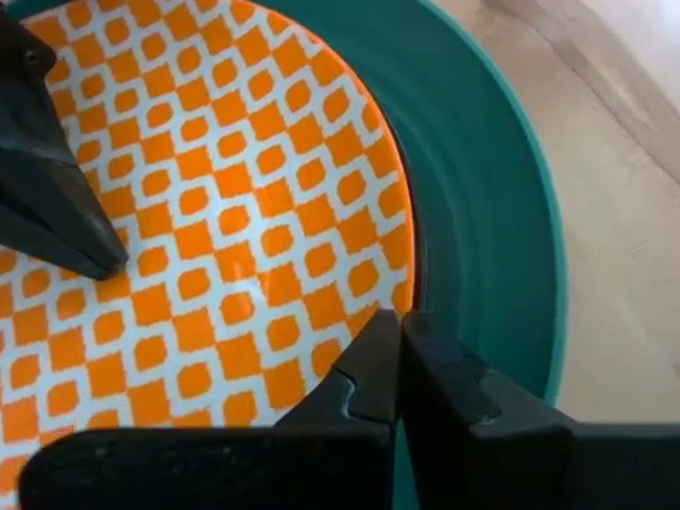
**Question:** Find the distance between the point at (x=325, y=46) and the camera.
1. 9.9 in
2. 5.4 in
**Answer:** 2

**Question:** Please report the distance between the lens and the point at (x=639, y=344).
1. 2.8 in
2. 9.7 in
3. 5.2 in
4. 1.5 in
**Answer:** 3

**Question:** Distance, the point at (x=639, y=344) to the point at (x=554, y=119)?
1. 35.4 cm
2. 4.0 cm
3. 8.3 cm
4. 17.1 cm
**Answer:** 3

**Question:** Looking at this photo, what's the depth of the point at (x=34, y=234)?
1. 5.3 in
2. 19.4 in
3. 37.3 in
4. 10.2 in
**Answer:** 1

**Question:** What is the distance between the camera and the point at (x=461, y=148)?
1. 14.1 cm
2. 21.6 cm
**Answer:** 1

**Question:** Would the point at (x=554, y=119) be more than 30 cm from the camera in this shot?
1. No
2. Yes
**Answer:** 1

